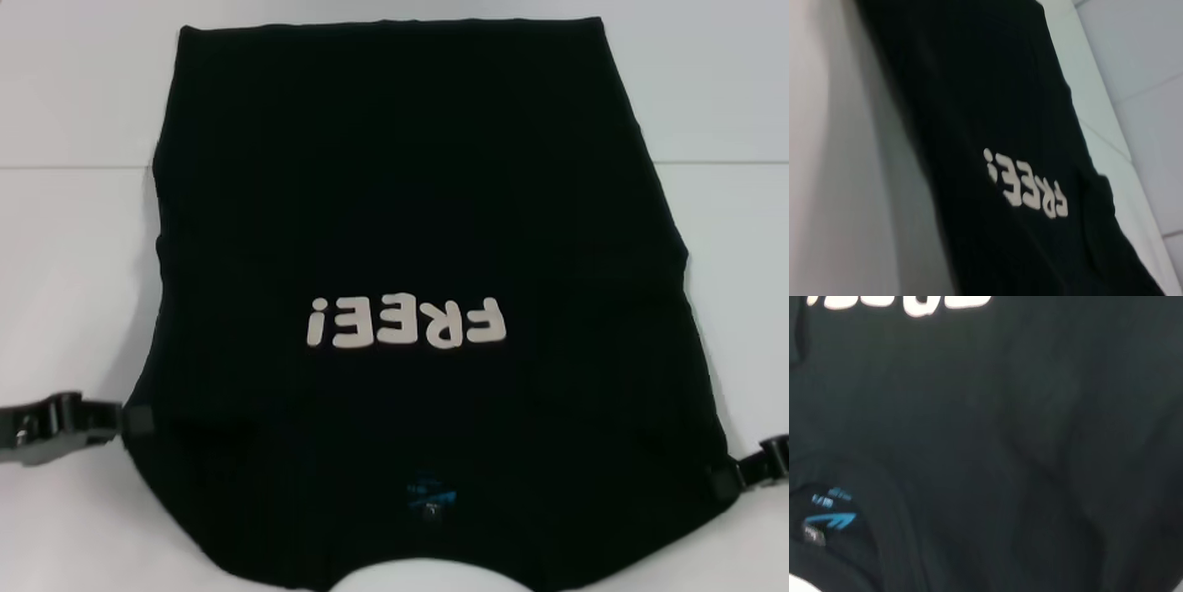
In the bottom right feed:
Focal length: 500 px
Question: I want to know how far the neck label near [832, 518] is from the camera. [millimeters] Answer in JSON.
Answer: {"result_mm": 318}

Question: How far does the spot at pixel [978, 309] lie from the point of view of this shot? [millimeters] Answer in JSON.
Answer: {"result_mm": 289}

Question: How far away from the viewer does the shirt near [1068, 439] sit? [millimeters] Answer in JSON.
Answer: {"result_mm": 239}

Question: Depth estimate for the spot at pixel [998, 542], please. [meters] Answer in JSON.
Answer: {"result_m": 0.249}

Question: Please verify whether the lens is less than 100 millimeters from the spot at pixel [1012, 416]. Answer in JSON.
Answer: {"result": false}

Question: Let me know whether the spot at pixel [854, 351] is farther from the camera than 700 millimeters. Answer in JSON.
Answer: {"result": false}

